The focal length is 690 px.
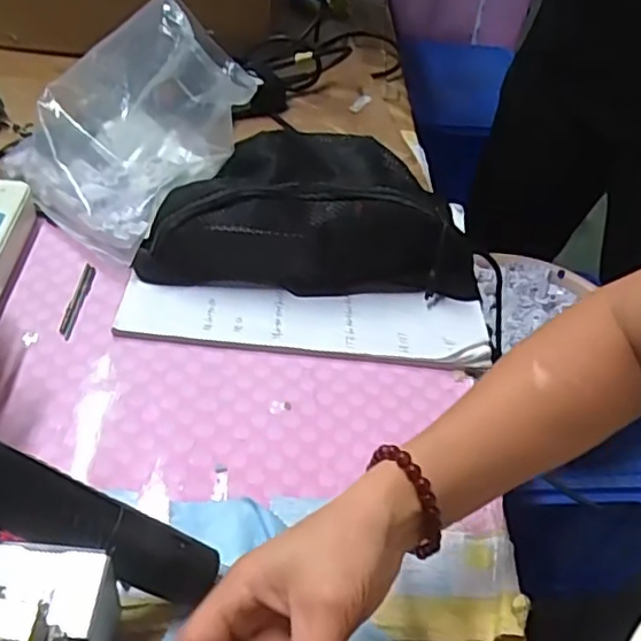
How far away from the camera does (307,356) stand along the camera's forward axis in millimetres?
533

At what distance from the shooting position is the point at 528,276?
3.686ft

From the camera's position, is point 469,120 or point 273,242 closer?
point 273,242

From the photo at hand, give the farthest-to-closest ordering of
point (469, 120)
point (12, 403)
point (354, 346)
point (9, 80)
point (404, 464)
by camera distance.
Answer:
point (469, 120)
point (9, 80)
point (354, 346)
point (12, 403)
point (404, 464)

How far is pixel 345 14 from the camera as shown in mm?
1127

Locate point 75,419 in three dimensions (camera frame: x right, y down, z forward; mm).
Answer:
(-169, 69, 473)

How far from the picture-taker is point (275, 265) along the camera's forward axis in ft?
1.869

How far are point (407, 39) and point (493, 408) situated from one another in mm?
2331

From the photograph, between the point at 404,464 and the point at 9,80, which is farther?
the point at 9,80

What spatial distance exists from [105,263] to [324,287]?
0.190m

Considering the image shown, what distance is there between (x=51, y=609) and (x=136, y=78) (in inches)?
20.11

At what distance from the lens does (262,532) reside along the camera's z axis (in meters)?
0.420

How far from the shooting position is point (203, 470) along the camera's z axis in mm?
457

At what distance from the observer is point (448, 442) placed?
351 mm

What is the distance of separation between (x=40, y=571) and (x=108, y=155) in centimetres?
45.2

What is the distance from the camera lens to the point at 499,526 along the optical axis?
1.448 feet

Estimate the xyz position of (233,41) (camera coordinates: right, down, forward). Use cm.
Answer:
(-11.8, -37.8, 93.1)

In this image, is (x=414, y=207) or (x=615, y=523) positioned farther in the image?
(x=615, y=523)

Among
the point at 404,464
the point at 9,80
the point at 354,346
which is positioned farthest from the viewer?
the point at 9,80

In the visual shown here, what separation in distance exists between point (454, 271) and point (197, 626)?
371 mm

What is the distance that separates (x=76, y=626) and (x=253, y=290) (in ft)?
1.083

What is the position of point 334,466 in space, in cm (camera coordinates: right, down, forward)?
(1.0, 10.0, 46.6)

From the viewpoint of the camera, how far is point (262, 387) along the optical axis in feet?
1.679
